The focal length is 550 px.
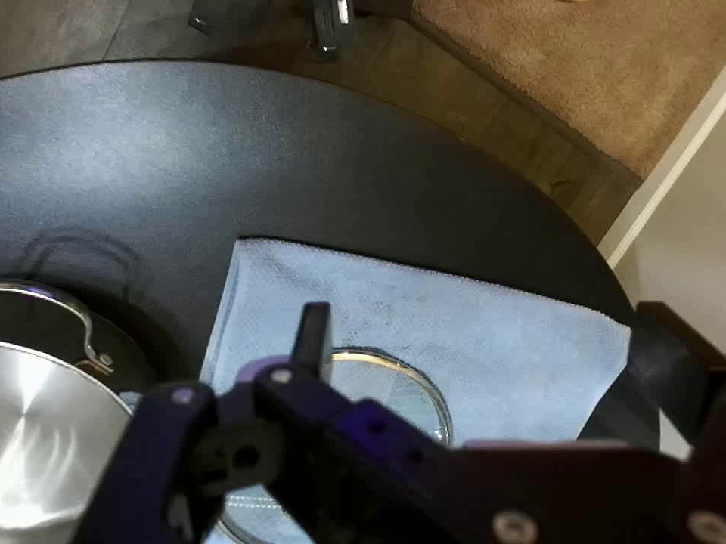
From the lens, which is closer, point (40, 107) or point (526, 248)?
point (40, 107)

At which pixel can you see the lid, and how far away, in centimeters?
(386, 384), 55.6 centimeters

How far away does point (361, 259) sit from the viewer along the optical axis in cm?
50.2

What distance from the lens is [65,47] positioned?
1088 mm

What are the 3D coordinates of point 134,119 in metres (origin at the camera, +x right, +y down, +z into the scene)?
(-0.176, -0.118, 0.435)

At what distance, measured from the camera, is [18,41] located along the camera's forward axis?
1.069 m

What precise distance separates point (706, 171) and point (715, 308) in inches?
14.17

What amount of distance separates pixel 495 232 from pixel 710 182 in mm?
995

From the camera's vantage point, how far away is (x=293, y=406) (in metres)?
0.106

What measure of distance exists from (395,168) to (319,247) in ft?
0.318

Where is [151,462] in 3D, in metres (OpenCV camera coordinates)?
(-0.034, 0.031, 0.091)

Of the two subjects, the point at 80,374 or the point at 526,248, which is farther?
the point at 526,248

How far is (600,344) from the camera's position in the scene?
0.588 m

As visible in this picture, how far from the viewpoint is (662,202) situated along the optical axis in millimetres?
1348

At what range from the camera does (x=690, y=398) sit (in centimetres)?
12.8

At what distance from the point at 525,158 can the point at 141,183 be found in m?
1.077

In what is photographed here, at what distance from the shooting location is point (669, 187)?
134.6 cm

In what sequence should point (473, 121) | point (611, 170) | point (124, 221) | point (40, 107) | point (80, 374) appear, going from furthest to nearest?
1. point (611, 170)
2. point (473, 121)
3. point (124, 221)
4. point (40, 107)
5. point (80, 374)
